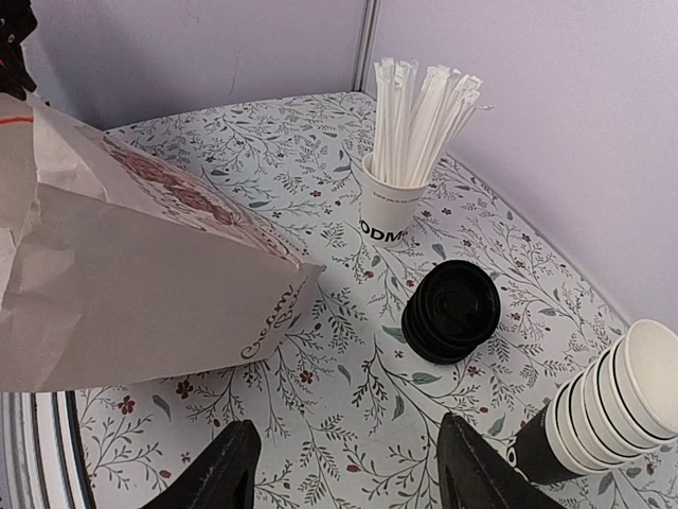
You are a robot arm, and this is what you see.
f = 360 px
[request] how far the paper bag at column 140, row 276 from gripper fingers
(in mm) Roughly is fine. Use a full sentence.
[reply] The gap between the jaw tips and the paper bag is about 124 millimetres.
